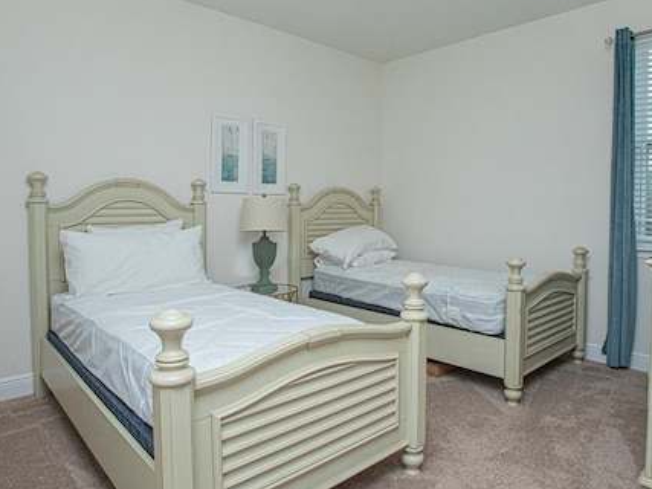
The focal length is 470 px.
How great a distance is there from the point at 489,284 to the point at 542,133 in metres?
1.29

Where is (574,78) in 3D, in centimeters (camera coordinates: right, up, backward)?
(176, 117, -327)

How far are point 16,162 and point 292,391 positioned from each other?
2142 mm

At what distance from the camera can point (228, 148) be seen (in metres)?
3.50

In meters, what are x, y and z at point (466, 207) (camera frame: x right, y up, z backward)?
(1.18, 0.32, -3.94)

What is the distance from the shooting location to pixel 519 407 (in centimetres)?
261

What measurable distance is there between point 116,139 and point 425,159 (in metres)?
2.53

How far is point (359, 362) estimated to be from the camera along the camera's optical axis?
5.74ft

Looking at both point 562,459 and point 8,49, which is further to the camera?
point 8,49

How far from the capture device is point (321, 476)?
5.47ft

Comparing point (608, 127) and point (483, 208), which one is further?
point (483, 208)

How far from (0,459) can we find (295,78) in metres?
3.12

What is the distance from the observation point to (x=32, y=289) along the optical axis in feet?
8.85

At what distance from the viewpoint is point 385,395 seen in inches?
73.5

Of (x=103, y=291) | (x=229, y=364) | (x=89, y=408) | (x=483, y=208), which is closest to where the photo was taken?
(x=229, y=364)

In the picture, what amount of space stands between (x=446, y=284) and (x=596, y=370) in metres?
1.16

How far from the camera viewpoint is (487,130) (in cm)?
376

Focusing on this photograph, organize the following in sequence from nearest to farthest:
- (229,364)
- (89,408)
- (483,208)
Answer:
1. (229,364)
2. (89,408)
3. (483,208)

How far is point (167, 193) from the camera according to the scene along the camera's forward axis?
10.4 feet

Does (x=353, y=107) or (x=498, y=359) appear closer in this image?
(x=498, y=359)

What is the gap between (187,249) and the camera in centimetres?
291

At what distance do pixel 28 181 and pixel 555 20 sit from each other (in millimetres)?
3603

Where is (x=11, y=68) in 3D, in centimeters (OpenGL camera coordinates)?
(-171, 96, -259)
